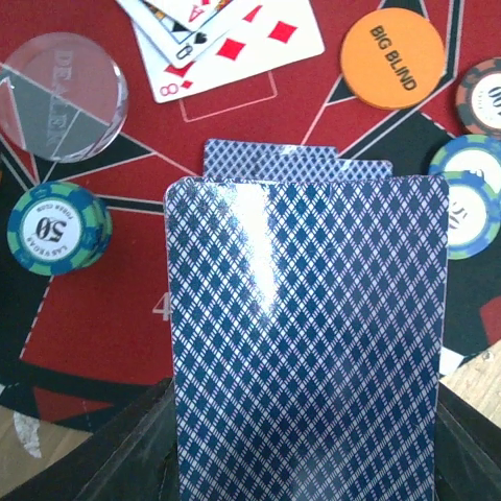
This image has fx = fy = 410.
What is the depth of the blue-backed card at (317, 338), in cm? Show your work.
Actual size ≈ 4.8 cm
Opposite edges: (172, 338), (442, 338)
Size in pixels = 442 - 172 = 270 px
Distance from the camera = focal length × actual size / size in pixels = 410 × 4.8 / 270 = 7.3 cm
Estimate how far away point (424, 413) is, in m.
0.074
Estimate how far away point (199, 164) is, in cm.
19.5
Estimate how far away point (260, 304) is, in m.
0.071
